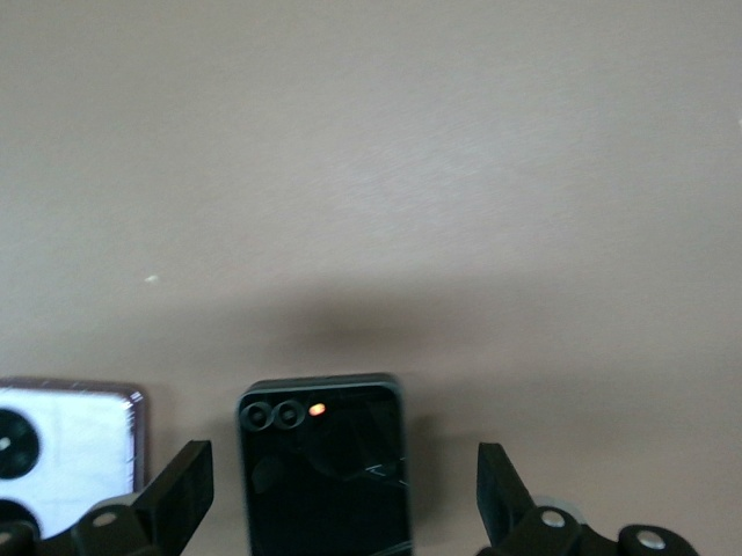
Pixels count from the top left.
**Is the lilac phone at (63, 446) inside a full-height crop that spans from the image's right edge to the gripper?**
no

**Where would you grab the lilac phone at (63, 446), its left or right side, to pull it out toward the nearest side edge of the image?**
left

